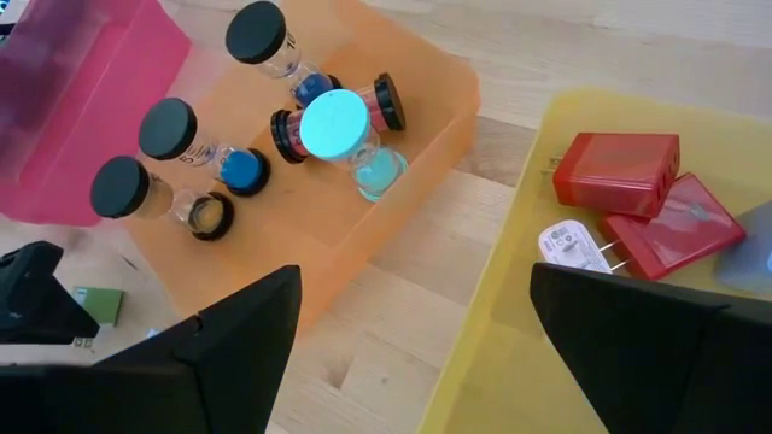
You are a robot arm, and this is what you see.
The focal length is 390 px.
To line up with the gripper, the yellow tray located at (508, 391) should be shifted sideways, as seen in the image, to the left.
To get to the spot where the red plug block located at (618, 169) is, the yellow tray located at (508, 391) should go, by the camera's axes, 4.9 cm right, 14.0 cm up and 3.7 cm back.
